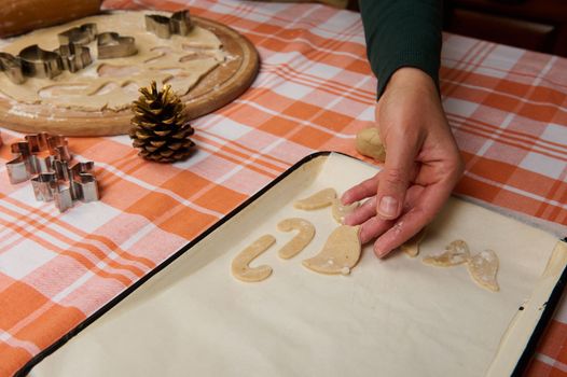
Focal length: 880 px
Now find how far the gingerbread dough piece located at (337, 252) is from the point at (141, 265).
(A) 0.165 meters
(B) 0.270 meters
(A) 0.165 meters
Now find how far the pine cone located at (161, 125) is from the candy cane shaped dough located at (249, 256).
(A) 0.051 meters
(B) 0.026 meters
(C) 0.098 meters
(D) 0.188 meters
(D) 0.188 meters
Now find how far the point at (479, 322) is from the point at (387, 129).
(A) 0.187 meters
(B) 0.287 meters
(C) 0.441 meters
(A) 0.187 meters
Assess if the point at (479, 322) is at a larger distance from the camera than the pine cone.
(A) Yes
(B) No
(B) No
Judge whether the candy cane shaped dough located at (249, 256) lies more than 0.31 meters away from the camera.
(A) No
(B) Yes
(B) Yes
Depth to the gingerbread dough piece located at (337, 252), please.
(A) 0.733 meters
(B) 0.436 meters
(A) 0.733 meters
